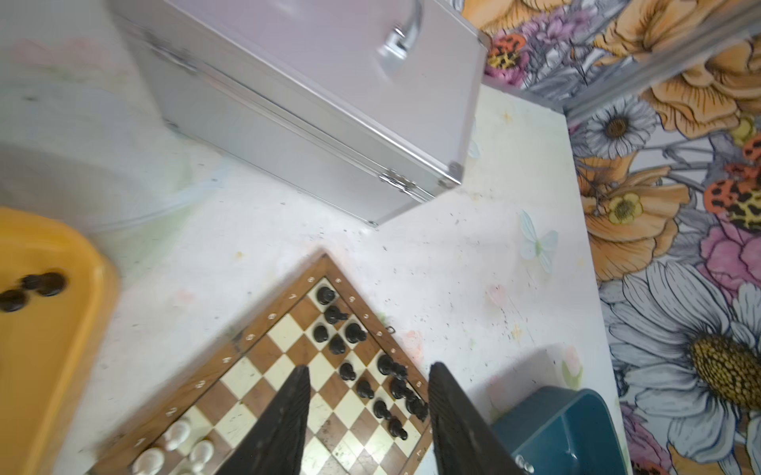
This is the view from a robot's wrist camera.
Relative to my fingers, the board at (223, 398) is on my left.
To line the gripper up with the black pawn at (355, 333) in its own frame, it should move 0.015 m left and 0.138 m down.
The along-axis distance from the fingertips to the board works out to 0.089 m.
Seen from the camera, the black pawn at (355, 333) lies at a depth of 0.290 m.
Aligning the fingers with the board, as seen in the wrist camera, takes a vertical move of 0.145 m down.
